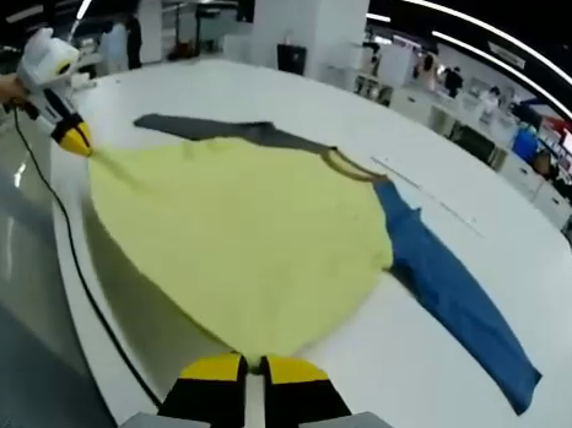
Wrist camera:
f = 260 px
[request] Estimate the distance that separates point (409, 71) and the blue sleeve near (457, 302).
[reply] 253.0 centimeters.
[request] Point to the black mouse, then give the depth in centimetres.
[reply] Black mouse not visible.
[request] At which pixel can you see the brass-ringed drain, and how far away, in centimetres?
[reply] No brass-ringed drain in this image.
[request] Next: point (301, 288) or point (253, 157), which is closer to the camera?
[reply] Point (301, 288).
